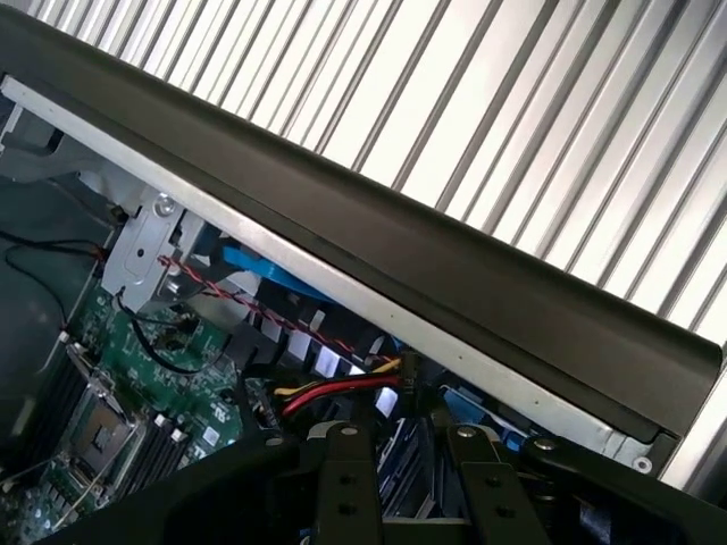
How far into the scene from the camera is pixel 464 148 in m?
0.342

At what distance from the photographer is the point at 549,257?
0.315m

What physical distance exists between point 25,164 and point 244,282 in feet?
0.536

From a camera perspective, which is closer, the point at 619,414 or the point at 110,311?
the point at 619,414

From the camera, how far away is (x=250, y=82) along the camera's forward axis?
417mm

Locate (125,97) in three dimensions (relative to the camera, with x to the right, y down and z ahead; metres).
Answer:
(-0.123, -0.093, 0.229)

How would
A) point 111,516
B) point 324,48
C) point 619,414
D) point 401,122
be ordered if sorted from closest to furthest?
point 111,516 < point 619,414 < point 401,122 < point 324,48

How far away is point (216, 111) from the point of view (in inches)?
8.43

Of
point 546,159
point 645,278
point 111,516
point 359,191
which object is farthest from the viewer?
point 546,159

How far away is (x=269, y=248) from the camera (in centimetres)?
18.8

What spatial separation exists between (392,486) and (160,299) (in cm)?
20.9

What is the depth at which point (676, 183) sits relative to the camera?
29.0 cm

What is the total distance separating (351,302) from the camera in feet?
0.565

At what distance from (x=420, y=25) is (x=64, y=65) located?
25.9cm

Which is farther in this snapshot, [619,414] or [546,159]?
[546,159]

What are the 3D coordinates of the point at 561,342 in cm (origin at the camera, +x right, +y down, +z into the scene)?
(6.5, 2.1, 14.5)

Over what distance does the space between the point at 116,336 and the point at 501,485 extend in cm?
41.7

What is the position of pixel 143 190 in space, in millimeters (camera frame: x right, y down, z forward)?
(-154, -61, 312)

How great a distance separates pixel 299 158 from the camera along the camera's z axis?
0.630 ft

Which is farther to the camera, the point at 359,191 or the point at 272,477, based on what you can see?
the point at 359,191

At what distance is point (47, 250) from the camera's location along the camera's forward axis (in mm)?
356

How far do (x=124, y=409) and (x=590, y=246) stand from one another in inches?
15.65

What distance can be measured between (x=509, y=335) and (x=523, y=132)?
0.747 feet
